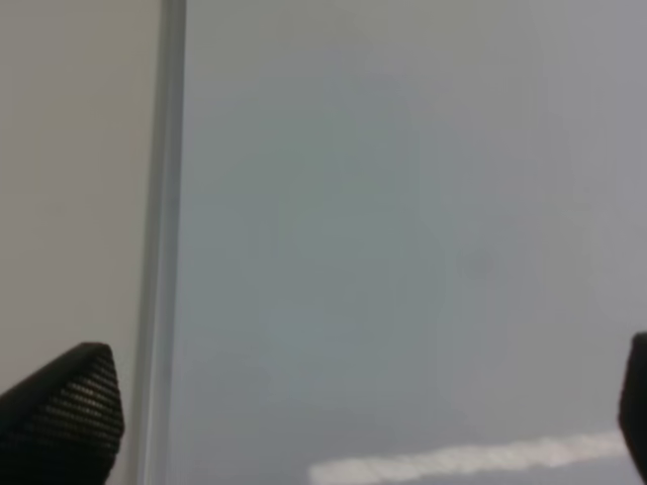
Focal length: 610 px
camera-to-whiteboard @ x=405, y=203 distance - 18.6 inches
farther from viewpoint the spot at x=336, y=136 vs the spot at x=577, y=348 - the spot at x=336, y=136
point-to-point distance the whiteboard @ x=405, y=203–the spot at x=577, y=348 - 14.3 inches
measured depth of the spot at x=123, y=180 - 18.7 inches
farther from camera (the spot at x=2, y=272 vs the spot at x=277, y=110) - the spot at x=277, y=110
